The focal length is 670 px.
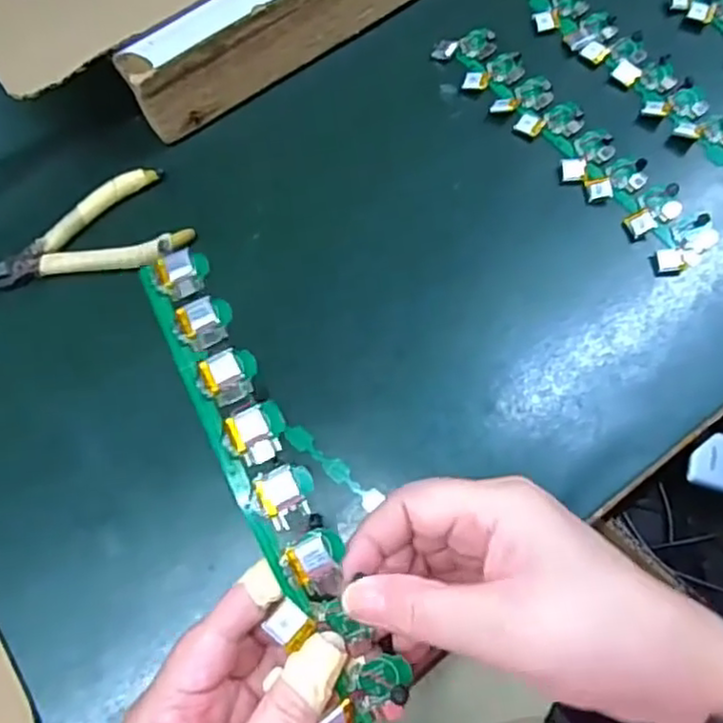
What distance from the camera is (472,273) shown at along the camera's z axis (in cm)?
41.7

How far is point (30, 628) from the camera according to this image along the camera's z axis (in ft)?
1.15

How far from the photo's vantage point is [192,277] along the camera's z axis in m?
0.30

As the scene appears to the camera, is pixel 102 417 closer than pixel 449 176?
Yes

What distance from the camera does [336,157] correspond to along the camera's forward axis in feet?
1.47

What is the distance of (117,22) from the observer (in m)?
0.40

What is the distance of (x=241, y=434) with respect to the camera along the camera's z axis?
0.27 metres

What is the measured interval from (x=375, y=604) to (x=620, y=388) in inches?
8.42

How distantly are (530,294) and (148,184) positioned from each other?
254 mm

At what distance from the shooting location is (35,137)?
17.96 inches

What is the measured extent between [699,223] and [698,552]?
0.28m

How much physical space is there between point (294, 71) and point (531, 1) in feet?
0.60

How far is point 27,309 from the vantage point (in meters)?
0.41

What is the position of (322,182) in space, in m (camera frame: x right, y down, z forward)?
(-0.026, -0.118, 0.440)

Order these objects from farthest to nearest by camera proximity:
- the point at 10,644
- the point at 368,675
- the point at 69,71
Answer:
the point at 69,71 → the point at 10,644 → the point at 368,675

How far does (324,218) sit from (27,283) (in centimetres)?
19.1

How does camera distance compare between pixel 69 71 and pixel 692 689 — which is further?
pixel 69 71

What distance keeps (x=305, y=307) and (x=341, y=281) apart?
0.03m

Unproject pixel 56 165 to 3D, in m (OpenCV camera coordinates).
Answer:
(-0.202, -0.130, 0.441)

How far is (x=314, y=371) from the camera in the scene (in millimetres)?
397

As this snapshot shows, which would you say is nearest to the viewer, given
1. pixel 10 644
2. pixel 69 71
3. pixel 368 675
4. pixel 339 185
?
pixel 368 675

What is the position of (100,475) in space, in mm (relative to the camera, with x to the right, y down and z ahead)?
(-147, 64, 376)

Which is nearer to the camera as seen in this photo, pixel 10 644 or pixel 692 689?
pixel 692 689
